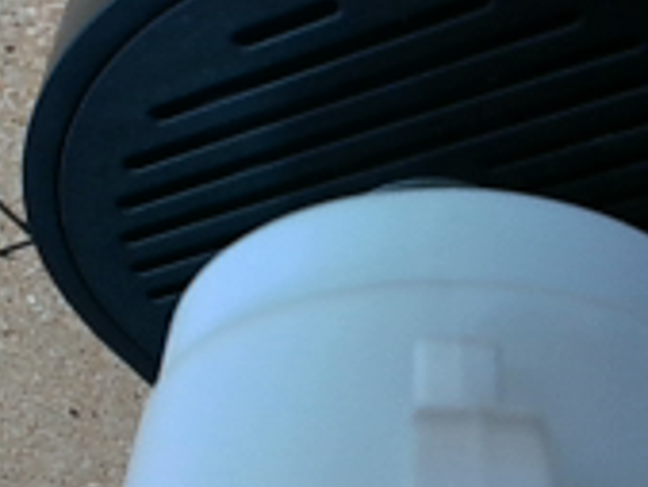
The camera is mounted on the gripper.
the surface at column 70, row 32 depth from viewpoint:
147 millimetres.
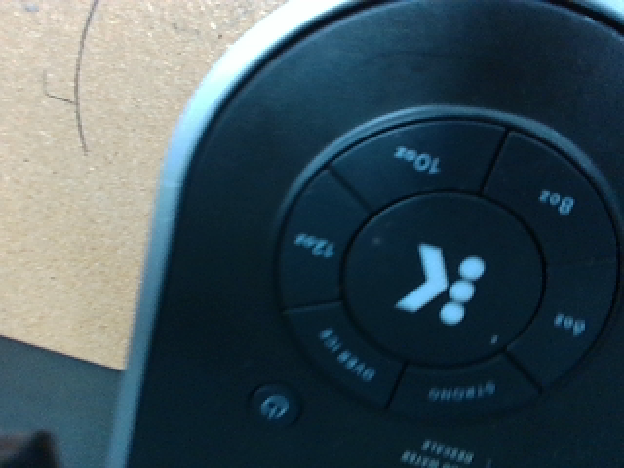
the surface at column 279, row 344 depth from viewpoint:
129 millimetres.
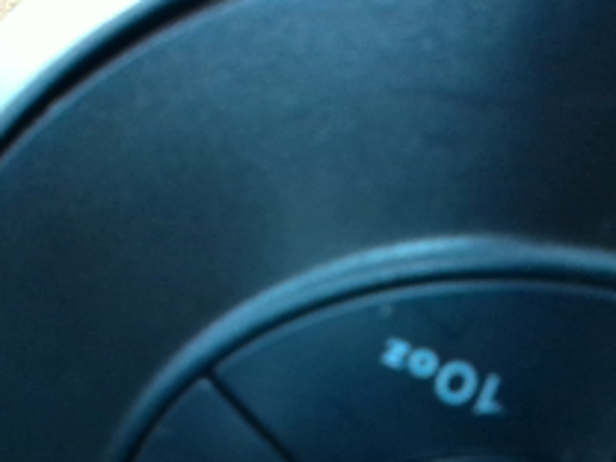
the surface at column 170, row 303 depth from viewpoint:
65 millimetres.
